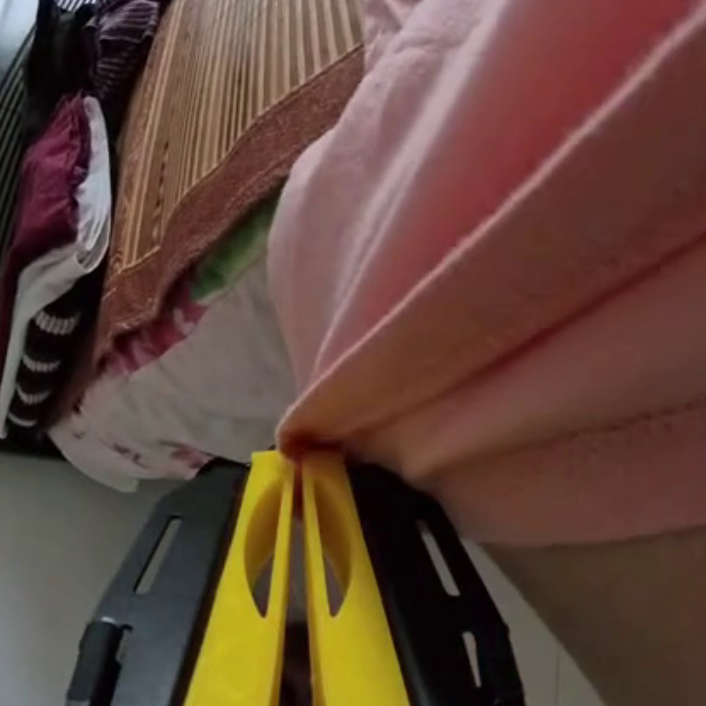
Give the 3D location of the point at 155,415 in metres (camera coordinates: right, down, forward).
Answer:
(-0.259, 0.077, 0.594)

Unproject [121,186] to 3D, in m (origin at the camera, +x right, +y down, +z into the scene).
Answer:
(-0.331, -0.261, 0.652)

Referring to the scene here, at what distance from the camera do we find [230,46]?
1.554ft

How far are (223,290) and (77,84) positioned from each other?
88.5cm

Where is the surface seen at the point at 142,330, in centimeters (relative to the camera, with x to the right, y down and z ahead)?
(-22.5, -3.0, 48.9)

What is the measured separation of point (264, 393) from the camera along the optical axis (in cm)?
47.3

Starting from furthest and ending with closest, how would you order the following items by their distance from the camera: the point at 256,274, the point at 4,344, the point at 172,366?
the point at 4,344, the point at 172,366, the point at 256,274

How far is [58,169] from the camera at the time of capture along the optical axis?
0.588m

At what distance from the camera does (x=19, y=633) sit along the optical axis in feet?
2.804

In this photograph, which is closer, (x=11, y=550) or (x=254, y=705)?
(x=254, y=705)

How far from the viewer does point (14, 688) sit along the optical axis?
78.5 centimetres

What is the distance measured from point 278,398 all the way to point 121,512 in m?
0.921

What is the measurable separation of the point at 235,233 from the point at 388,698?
34.0 cm

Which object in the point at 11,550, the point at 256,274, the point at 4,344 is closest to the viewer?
the point at 256,274

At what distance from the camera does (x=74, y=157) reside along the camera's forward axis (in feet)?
2.033

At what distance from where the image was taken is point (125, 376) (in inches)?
21.80

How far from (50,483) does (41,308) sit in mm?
712

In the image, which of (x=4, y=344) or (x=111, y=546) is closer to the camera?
(x=4, y=344)

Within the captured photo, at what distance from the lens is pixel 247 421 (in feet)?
1.732

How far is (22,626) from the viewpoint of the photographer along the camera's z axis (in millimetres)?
867

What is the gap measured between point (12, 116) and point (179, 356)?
120.7 cm

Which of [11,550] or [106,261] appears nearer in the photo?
[106,261]

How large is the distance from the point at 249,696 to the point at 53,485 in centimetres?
127.3
